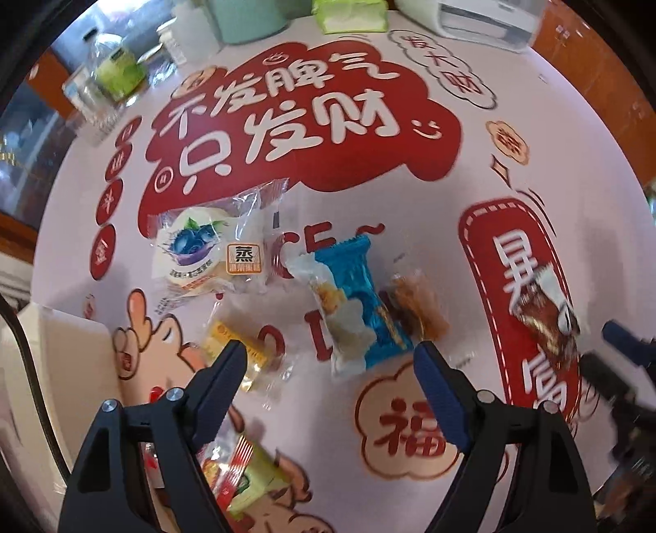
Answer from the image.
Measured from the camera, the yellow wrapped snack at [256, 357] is 13.4 centimetres away.
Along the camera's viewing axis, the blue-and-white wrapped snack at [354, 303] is 12.7 centimetres out.
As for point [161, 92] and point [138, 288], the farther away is point [161, 92].
